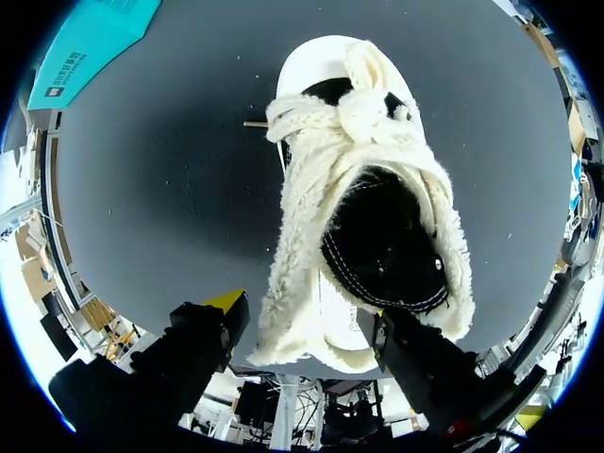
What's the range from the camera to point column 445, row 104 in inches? About 4.7 inches.
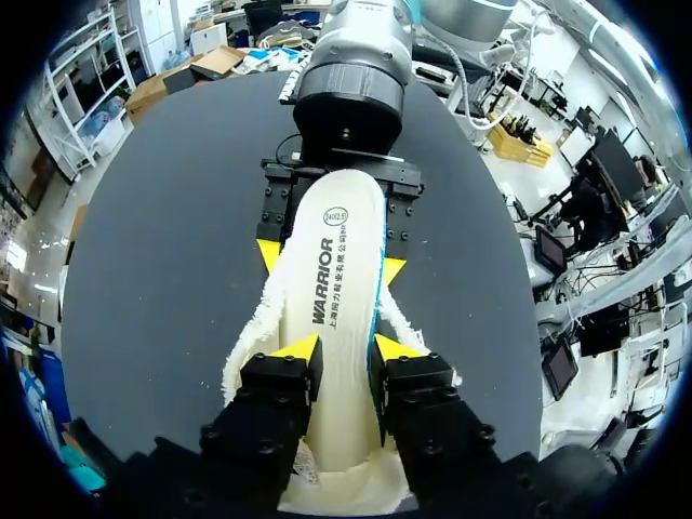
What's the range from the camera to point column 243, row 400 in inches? About 2.4 inches.
